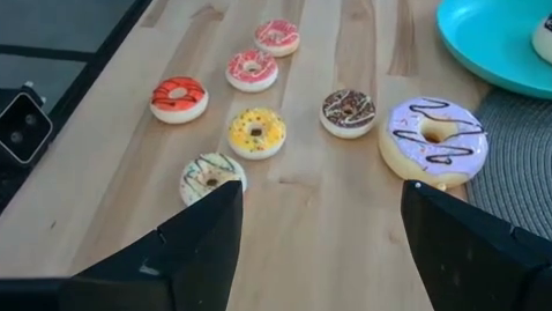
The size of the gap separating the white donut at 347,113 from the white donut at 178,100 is 3.9 inches.
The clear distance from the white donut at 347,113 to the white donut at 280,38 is 3.2 inches.
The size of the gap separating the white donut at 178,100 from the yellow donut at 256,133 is 1.3 inches.
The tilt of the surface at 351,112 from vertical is 89 deg.
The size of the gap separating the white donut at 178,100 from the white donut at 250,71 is 1.1 inches.
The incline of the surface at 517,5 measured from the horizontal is 27 deg.
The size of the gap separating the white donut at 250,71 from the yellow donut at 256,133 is 1.5 inches.
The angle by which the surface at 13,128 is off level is 77 deg.
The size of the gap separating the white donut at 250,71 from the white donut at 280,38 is 0.5 inches.
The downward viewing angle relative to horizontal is 53 deg.
